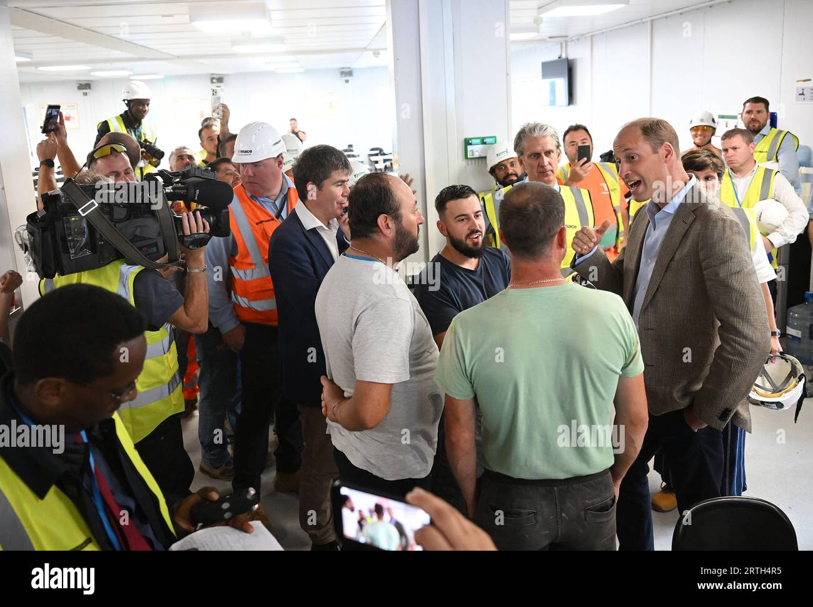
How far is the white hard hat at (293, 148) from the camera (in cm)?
546.5
